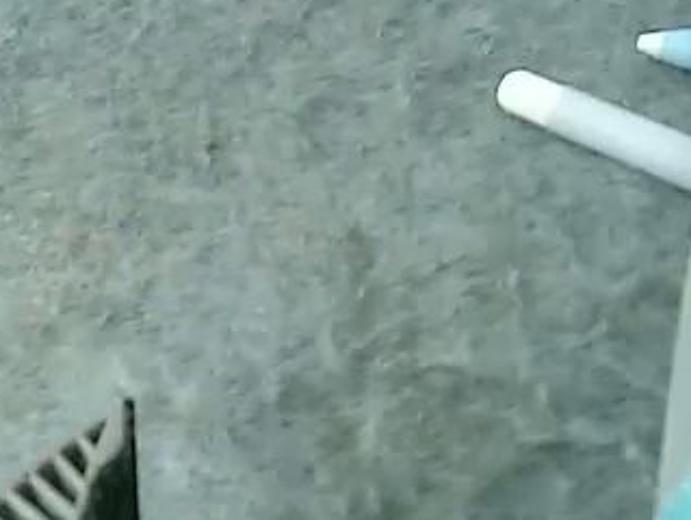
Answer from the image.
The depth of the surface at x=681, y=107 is 266 mm.
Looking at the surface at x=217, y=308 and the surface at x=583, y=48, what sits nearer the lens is the surface at x=217, y=308.
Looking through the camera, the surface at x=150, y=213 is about 258 mm away.
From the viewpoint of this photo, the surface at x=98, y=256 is 253 mm away.
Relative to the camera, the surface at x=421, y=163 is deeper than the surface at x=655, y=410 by 37 mm.
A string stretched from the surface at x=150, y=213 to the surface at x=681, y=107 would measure 142 mm.
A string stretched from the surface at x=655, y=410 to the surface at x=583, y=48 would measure 107 mm.
